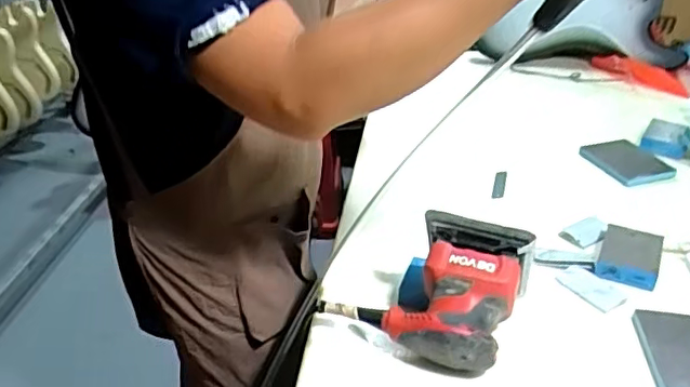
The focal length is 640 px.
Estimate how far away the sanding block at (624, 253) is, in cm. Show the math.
Endpoints: (599, 249), (659, 266)
True size ≈ 7.7 cm
Size in the image = √((659 - 599)² + (266 - 249)²) = 62 px
Distance = focal length · true size / size in the image = 640 · 7.7 / 62 = 79.5 cm
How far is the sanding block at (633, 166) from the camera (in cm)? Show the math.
Endpoints: (579, 148), (676, 173)
True size ≈ 16.0 cm
Size in the image = √((676 - 579)² + (173 - 148)²) = 100 px
Distance = focal length · true size / size in the image = 640 · 16.0 / 100 = 102.4 cm
